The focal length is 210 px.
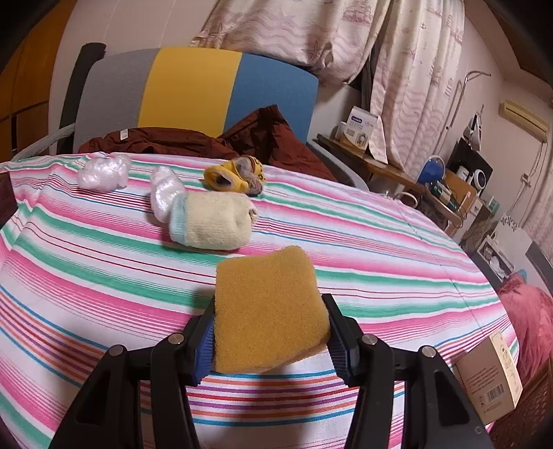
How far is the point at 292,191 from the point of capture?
33.5 centimetres

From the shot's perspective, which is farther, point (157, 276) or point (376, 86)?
point (376, 86)

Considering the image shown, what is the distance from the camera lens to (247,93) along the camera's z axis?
2.382 ft

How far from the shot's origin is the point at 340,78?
803mm

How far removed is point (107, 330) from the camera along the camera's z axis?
9.5cm

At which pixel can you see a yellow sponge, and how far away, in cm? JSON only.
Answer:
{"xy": [270, 311], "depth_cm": 9.7}

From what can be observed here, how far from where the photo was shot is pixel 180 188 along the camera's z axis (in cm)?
19.6

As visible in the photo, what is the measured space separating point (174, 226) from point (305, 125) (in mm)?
904

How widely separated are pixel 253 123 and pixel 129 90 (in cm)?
59.3

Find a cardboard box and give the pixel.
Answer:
(491, 376)

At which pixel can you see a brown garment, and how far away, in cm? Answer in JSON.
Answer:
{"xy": [194, 142], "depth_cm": 72.2}

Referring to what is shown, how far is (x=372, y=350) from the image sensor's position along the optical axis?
0.223 feet

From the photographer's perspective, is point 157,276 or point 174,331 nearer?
point 174,331

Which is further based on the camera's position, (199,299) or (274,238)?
(274,238)

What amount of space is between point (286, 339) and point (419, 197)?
1.30m

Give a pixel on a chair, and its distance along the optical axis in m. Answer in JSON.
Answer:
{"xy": [194, 90], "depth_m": 0.661}

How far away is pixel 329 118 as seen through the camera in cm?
113.7

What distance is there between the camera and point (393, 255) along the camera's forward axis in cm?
27.3

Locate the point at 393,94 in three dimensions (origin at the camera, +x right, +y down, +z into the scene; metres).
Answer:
(0.699, -0.844, 0.850)

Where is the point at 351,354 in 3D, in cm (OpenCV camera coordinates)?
(3.1, 4.3, 6.9)

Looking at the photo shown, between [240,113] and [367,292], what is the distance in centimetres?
84.2
